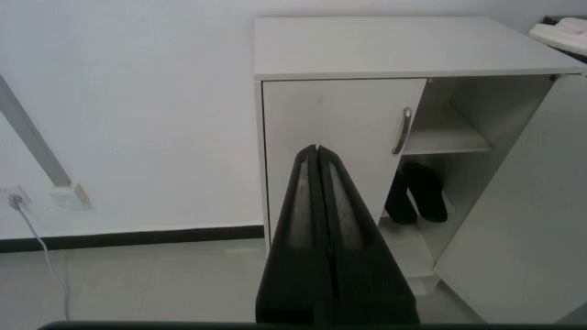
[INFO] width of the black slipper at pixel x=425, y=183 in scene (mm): 94
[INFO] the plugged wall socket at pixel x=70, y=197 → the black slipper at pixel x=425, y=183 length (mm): 1064
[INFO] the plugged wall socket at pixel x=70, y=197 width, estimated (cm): 9.1
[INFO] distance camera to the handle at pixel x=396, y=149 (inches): 21.3
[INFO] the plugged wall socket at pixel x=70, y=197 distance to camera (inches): 35.9
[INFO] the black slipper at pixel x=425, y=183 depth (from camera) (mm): 873
